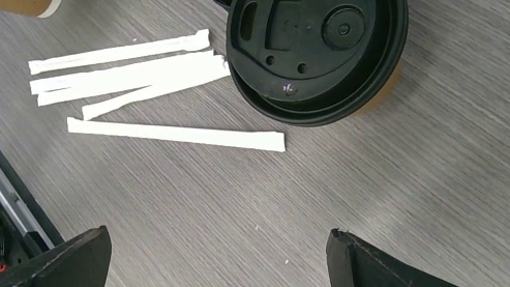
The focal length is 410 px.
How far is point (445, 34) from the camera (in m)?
0.243
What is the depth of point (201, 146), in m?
0.339
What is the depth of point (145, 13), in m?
0.361
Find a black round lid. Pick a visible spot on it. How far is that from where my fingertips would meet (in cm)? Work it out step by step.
Where the fingertips would meet: pixel (218, 240), depth ≈ 14.9 cm
Black round lid: pixel (320, 15), depth ≈ 18.0 cm
Ahead = object depth - fingertip depth = 18.0 - 14.9 = 3.1 cm
Right of the fingertips ≈ 4.5 cm
Down from the fingertips ≈ -9.6 cm
Straight-line distance = √(ahead² + right² + down²) = √(3.1² + 4.5² + (-9.6)²) = 11.0 cm
